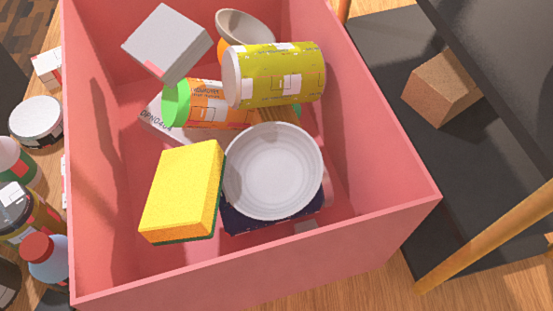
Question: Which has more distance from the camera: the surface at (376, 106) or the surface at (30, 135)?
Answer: surface at (30, 135)

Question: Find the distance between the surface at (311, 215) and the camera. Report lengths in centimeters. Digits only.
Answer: 56.9

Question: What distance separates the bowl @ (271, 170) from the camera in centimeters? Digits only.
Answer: 48.2

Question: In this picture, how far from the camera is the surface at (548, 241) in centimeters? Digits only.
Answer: 54.9

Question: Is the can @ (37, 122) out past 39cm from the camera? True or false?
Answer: true

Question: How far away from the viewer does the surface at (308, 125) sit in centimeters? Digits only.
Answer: 63.9

